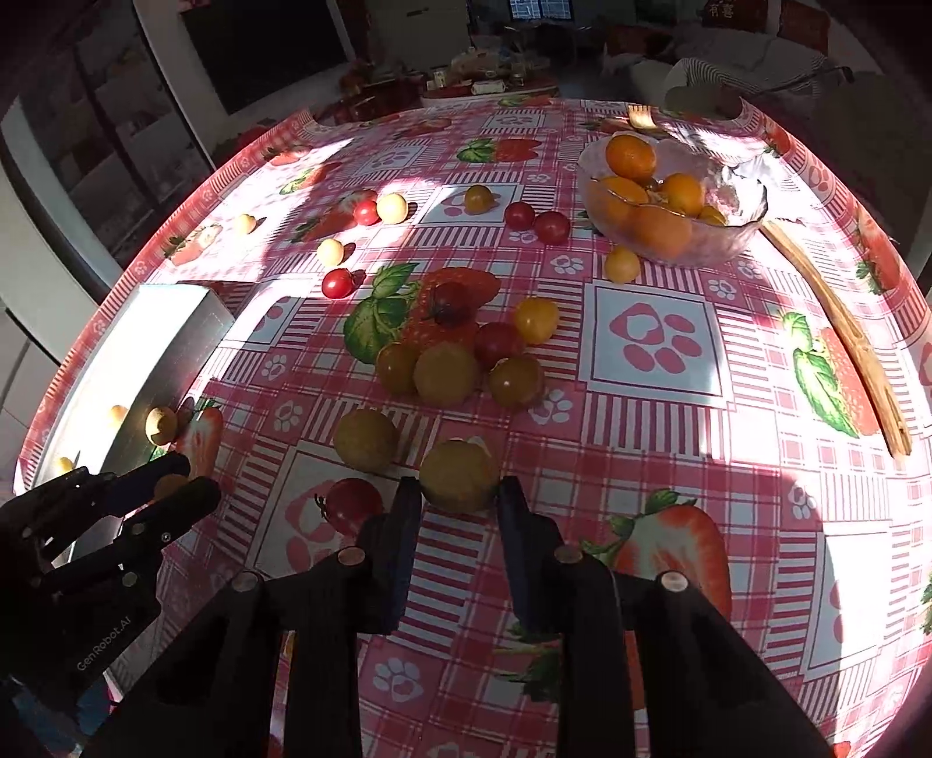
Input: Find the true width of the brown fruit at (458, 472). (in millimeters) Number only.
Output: 26
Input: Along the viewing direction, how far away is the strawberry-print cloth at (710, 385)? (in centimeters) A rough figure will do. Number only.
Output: 13
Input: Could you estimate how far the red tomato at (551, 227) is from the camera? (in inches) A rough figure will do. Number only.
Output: 7
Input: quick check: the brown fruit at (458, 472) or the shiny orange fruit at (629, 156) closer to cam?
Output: brown fruit
